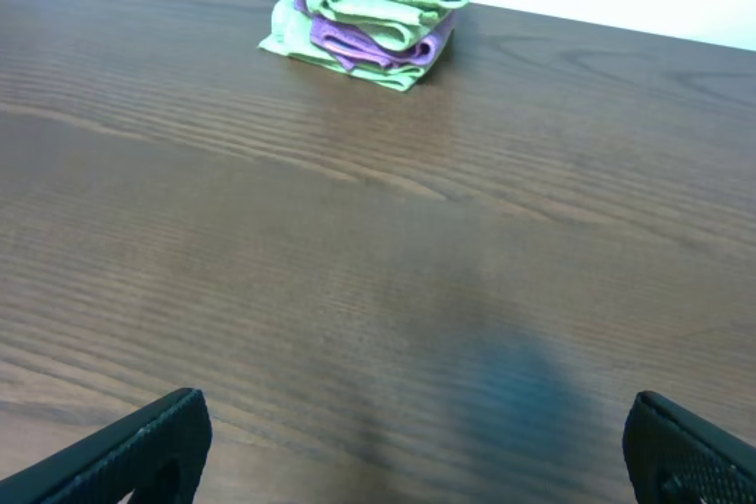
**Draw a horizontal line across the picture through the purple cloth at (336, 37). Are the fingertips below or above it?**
below

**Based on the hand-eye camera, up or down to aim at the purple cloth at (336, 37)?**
up

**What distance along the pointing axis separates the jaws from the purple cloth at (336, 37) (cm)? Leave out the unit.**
34.2

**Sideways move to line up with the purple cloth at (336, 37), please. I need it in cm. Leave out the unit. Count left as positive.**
6.4

